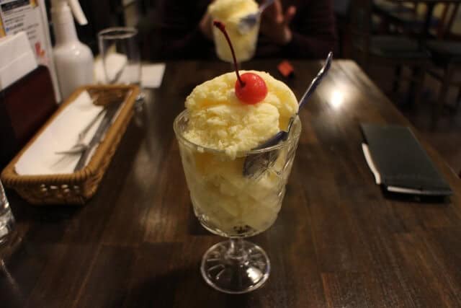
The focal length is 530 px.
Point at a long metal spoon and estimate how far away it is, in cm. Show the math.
Pixel: (271, 156)
Endpoints: (249, 175), (331, 53)
Apparent span = √((331 − 249)² + (175 − 53)²) = 147 px
Actual span ≈ 9.9 cm
Depth = focal length × actual span ÷ apparent span = 530 × 9.9 ÷ 147 = 35.7 cm
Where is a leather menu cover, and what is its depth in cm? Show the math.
Pixel: (403, 161)
Endpoints: (361, 124), (449, 195)
Apparent span = √((449 − 361)² + (195 − 124)²) = 113 px
Actual span ≈ 11.4 cm
Depth = focal length × actual span ÷ apparent span = 530 × 11.4 ÷ 113 = 53.5 cm
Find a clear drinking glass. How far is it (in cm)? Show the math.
Pixel: (235, 205)
Endpoints: (186, 112), (238, 292)
Apparent span = √((238 − 186)² + (292 − 112)²) = 187 px
Actual span ≈ 13.4 cm
Depth = focal length × actual span ÷ apparent span = 530 × 13.4 ÷ 187 = 38.0 cm
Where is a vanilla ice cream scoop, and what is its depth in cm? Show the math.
Pixel: (236, 115)
Endpoints: (189, 121), (297, 105)
Apparent span = √((297 − 189)² + (121 − 105)²) = 109 px
Actual span ≈ 7.5 cm
Depth = focal length × actual span ÷ apparent span = 530 × 7.5 ÷ 109 = 36.5 cm
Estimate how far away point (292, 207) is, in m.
0.498
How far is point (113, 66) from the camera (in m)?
0.734
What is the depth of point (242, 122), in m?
0.361
